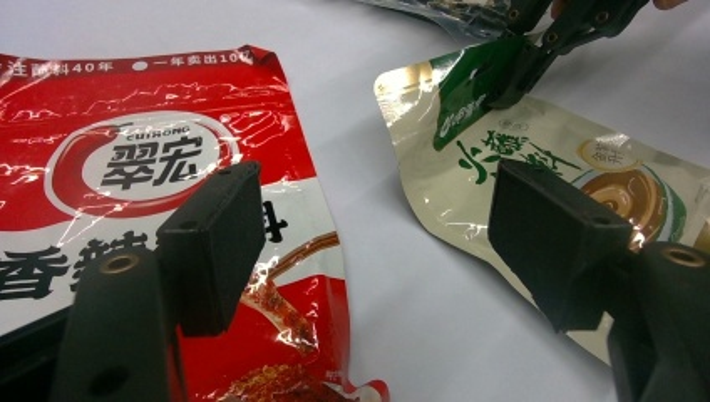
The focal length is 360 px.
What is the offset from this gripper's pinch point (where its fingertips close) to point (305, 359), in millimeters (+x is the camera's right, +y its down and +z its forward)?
(-21, 56, 11)

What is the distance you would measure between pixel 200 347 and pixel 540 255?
107 millimetres

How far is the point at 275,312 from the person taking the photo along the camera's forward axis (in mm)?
130

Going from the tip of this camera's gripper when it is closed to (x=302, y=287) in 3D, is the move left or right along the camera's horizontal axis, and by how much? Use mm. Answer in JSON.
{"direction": "left", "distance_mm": 25}

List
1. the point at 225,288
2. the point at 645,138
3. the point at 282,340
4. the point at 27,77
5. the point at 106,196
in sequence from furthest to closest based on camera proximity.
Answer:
the point at 645,138, the point at 27,77, the point at 106,196, the point at 282,340, the point at 225,288

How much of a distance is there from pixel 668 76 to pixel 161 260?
34.9 cm

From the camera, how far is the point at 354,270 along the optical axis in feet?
0.522

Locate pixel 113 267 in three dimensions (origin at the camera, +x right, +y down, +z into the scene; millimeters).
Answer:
(-47, 13, 70)

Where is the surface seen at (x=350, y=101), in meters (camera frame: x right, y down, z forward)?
(-0.003, -0.060, 0.218)

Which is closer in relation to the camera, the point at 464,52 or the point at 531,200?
the point at 531,200

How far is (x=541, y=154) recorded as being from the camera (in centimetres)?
19.9

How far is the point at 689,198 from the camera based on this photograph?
0.564 feet

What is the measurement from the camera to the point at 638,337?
6.2 cm

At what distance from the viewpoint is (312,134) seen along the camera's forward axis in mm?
201

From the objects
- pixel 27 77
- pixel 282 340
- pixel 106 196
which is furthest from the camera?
pixel 27 77

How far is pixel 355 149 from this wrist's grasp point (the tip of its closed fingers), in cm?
9.3

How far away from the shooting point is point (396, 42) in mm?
256

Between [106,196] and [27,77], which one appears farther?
[27,77]

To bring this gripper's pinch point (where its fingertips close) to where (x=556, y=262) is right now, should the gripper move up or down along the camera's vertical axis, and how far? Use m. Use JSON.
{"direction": "down", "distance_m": 0.018}

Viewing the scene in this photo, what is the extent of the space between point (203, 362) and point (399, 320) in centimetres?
7.5

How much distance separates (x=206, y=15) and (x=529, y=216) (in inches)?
10.15

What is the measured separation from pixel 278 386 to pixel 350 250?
67mm

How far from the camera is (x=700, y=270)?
0.063 metres

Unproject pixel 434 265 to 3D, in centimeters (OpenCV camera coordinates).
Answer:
(3.6, 2.9, 16.4)

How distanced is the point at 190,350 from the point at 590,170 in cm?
19.8

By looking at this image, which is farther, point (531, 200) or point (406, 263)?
point (406, 263)

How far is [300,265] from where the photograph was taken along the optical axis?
14.5 cm
